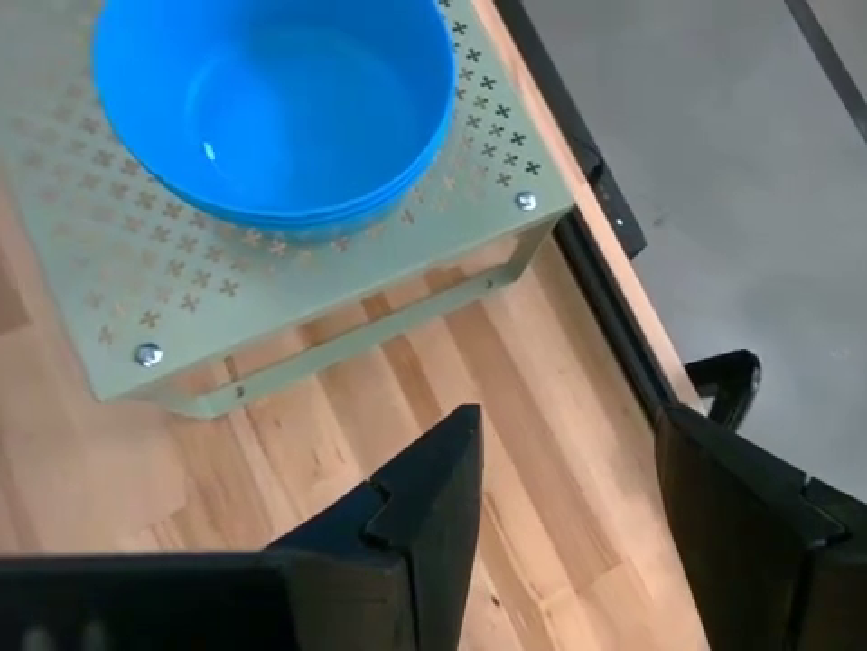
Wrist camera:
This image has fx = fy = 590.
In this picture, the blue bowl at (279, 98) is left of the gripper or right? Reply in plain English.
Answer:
Measured against the claw, the blue bowl at (279, 98) lies left.
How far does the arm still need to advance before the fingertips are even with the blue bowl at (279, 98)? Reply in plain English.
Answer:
Along where the gripper points, the separation between its tips and the blue bowl at (279, 98) is 6.5 in.
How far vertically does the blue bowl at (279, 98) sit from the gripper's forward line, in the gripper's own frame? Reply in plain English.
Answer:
Seen from the wrist camera, the blue bowl at (279, 98) sits off the gripper axis vertically, at 2.3 in up.
